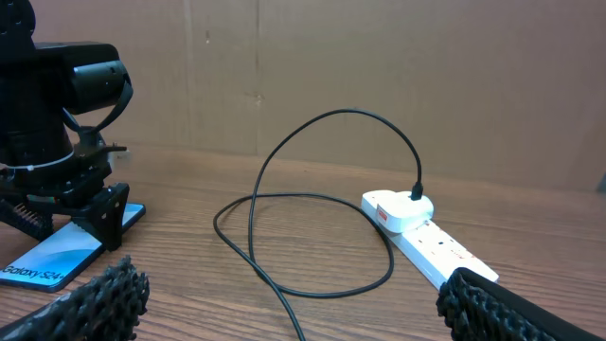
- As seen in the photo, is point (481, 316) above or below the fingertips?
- below
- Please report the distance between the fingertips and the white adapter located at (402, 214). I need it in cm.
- roughly 31 centimeters
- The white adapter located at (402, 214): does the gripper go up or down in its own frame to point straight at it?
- down
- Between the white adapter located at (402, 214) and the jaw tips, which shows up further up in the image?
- the white adapter located at (402, 214)
